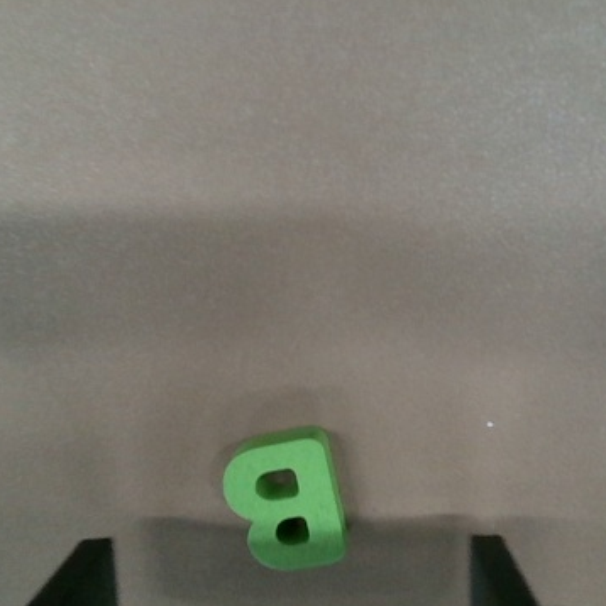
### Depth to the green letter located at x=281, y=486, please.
6 inches.

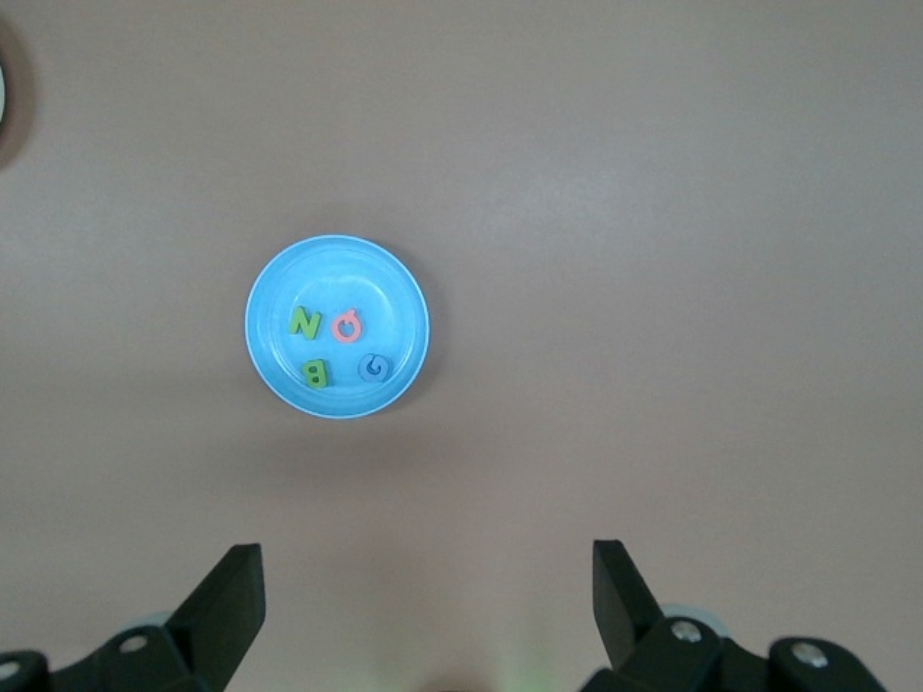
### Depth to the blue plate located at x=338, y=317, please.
24 inches.

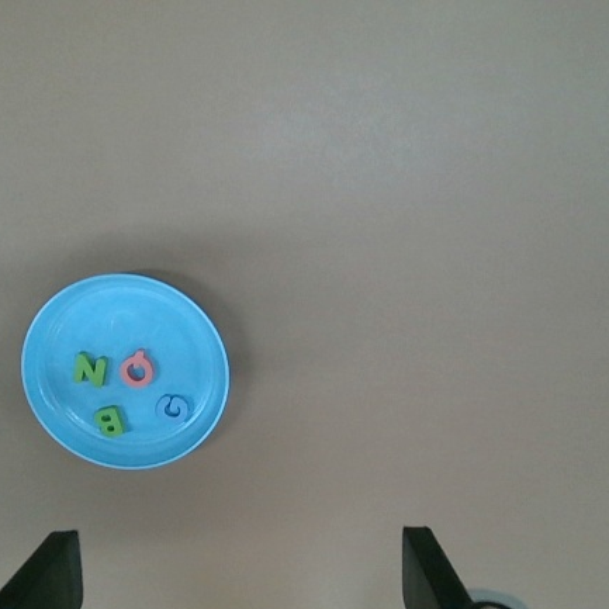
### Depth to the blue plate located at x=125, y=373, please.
21 inches.

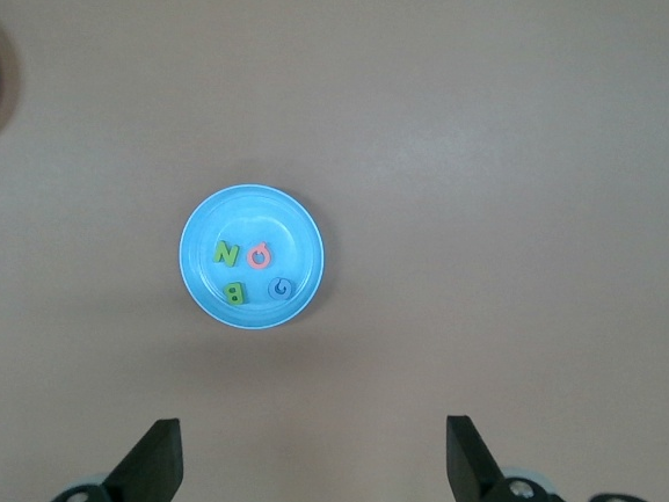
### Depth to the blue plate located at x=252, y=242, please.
25 inches.

